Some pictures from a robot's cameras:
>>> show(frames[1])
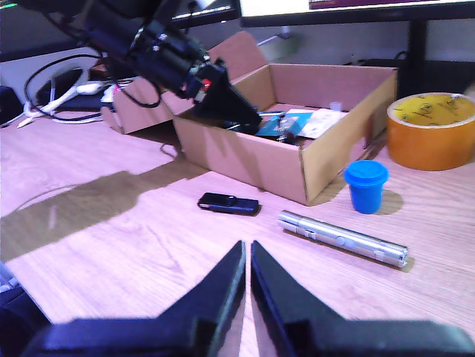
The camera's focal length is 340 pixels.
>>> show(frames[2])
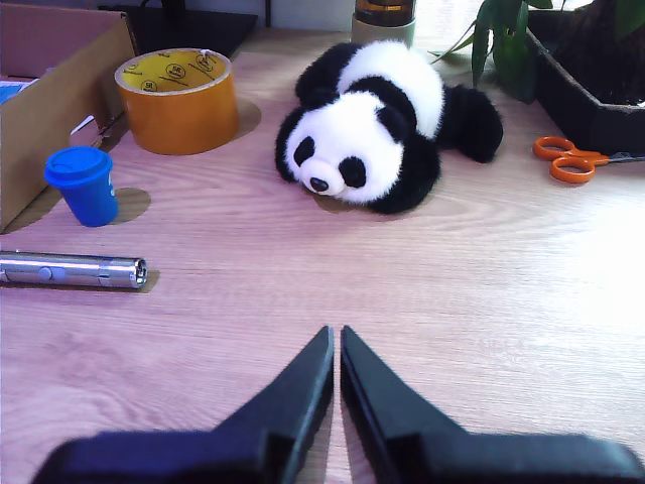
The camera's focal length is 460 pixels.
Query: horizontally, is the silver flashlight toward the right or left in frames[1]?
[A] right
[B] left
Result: [A]
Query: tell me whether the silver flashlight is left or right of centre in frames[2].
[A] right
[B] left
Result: [B]
